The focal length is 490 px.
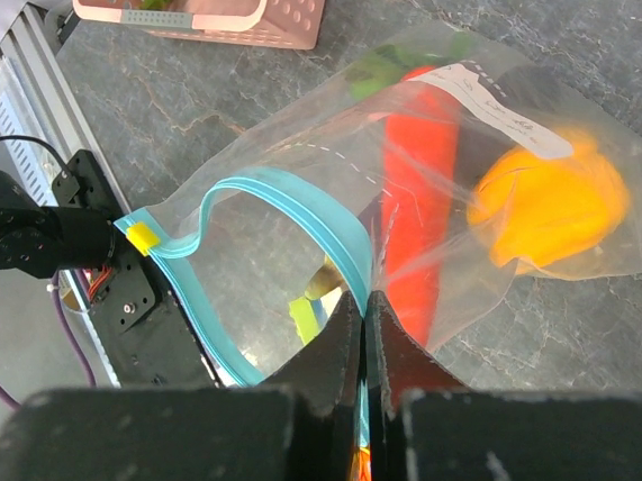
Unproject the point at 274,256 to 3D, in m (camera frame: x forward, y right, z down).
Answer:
(0.430, -0.039, 0.014)

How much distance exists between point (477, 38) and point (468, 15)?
0.067ft

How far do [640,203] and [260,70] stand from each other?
0.323 m

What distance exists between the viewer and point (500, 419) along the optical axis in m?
0.032

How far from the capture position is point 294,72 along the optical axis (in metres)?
0.422

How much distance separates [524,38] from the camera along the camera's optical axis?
1.062ft

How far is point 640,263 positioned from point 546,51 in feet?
0.505

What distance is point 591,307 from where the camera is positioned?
301mm

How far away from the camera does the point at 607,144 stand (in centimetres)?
28.9

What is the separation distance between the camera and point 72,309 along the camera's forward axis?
0.571m

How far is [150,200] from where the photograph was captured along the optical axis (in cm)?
51.2

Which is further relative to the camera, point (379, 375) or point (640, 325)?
point (640, 325)

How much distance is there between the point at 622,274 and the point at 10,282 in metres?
0.668

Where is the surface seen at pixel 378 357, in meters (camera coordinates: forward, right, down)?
(0.093, 0.011, 0.023)

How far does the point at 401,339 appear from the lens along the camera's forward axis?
100 millimetres

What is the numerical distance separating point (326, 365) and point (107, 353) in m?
0.511

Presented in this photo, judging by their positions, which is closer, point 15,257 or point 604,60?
point 604,60

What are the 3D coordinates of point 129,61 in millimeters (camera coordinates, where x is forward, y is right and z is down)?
(528, -197, -187)

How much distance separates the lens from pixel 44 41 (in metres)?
0.602

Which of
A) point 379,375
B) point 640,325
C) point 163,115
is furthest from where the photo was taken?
point 163,115

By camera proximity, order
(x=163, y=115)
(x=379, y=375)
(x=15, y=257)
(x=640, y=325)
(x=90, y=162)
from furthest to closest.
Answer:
(x=90, y=162)
(x=163, y=115)
(x=15, y=257)
(x=640, y=325)
(x=379, y=375)

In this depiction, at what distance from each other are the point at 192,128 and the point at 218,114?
0.034 m

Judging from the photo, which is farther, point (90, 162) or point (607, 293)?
point (90, 162)
